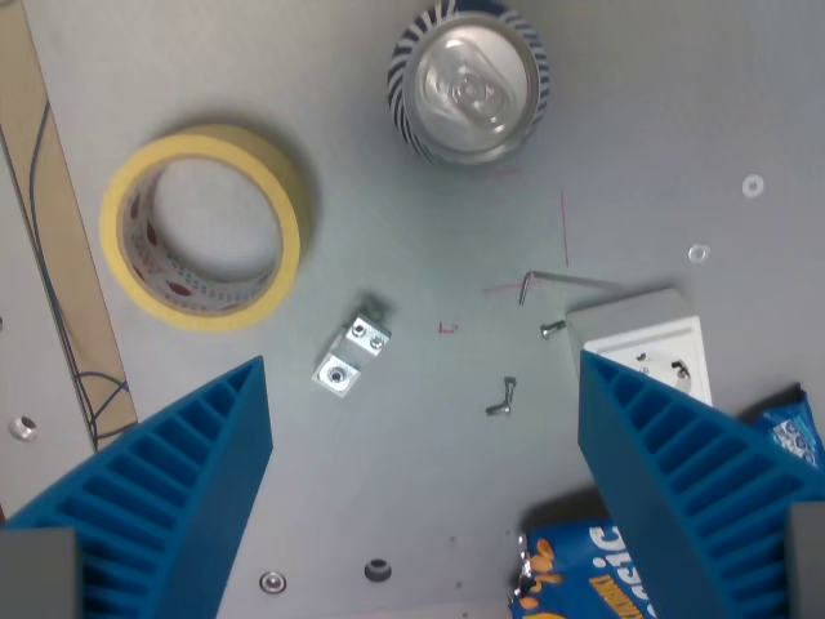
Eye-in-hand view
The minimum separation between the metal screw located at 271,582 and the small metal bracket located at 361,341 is 14.8 cm.
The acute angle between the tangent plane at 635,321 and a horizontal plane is 85 degrees.
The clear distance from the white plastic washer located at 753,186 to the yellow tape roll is 23.6 cm.
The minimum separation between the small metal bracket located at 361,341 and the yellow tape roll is 4.1 cm.
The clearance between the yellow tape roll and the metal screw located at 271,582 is 19.2 cm.
